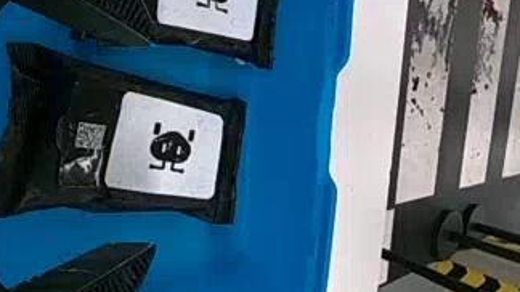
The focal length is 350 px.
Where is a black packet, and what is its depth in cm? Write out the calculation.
Pixel: (121, 141)
Endpoints: (7, 129), (238, 154)
Apparent size = sqrt((238 - 7)^2 + (154 - 129)^2) = 232 px
Actual size: about 13.3 cm
Distance = focal length * actual size / apparent size = 350 * 13.3 / 232 = 20.1 cm
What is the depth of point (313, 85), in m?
0.242
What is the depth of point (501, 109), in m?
2.535
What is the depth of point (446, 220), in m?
2.159
